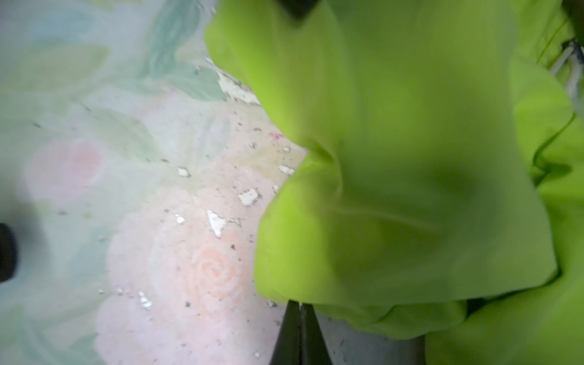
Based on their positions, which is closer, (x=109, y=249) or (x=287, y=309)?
(x=287, y=309)

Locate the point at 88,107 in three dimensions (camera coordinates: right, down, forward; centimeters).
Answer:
(-12.0, -4.4, 11.8)

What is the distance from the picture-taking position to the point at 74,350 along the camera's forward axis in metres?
0.11

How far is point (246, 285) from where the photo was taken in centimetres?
12.5

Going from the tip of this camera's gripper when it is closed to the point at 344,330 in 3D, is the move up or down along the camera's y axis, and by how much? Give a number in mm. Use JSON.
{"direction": "down", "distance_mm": 35}

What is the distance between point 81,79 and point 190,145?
0.07 meters

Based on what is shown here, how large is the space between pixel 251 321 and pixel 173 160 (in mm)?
102

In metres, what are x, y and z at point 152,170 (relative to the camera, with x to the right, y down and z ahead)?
(-0.085, -0.010, 0.121)

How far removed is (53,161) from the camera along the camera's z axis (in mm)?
113

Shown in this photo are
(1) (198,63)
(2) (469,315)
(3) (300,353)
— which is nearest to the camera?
(3) (300,353)

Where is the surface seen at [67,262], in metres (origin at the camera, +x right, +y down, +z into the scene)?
(-0.123, 0.036, 0.110)

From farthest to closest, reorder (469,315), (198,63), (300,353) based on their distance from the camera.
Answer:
(198,63) → (469,315) → (300,353)

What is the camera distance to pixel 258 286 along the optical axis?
117 mm

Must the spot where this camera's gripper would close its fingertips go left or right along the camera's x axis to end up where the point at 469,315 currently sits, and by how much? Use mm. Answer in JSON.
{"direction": "right", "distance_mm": 91}

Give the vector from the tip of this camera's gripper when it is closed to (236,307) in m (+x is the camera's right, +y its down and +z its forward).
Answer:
(-0.035, 0.016, 0.029)

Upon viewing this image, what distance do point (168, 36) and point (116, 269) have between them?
5.27 inches

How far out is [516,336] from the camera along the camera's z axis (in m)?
0.09

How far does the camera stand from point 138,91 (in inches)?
4.87

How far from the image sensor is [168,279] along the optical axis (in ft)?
0.39

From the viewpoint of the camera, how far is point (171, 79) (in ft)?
0.42

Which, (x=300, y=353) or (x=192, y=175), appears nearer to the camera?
(x=300, y=353)

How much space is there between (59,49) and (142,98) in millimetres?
50

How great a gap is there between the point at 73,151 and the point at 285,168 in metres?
0.12

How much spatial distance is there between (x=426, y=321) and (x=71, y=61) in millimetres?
239

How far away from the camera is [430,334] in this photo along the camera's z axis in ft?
0.40

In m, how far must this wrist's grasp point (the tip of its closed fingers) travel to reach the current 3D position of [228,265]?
0.05

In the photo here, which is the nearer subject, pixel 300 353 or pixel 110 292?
pixel 300 353
